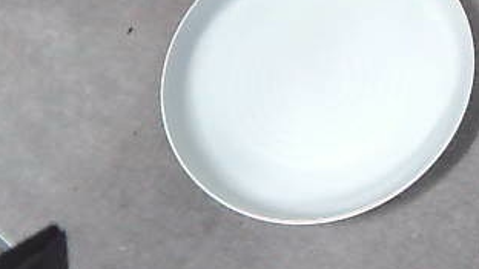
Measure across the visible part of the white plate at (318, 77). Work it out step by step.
Physical span ≈ 18.6 cm
Edge pixels: (161, 78), (473, 78)
Span in the image = 473 − 161 = 312 px
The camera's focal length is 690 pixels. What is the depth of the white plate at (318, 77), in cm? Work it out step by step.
Depth = focal length × physical span / span in the image = 690 × 18.6 / 312 = 41.1 cm
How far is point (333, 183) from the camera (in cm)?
38.1
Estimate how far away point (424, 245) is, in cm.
35.8
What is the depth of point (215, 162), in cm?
40.4
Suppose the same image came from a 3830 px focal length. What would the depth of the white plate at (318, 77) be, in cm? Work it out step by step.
Depth = focal length × physical span / span in the image = 3830 × 18.6 / 312 = 228.3 cm
